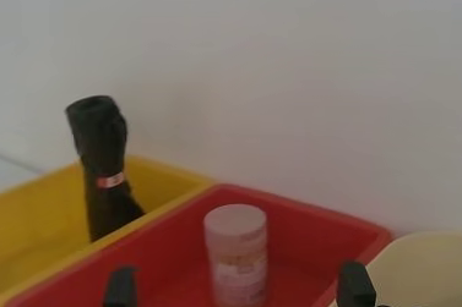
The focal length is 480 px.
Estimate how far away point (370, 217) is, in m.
0.400
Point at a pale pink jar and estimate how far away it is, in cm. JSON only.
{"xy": [237, 261], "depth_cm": 37.0}
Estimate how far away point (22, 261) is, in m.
0.488
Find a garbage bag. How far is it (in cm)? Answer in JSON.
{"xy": [102, 165], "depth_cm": 43.7}
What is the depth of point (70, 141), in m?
0.638
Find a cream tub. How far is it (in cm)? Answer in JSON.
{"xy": [436, 253], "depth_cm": 35.7}
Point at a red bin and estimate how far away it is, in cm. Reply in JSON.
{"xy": [314, 235], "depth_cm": 41.5}
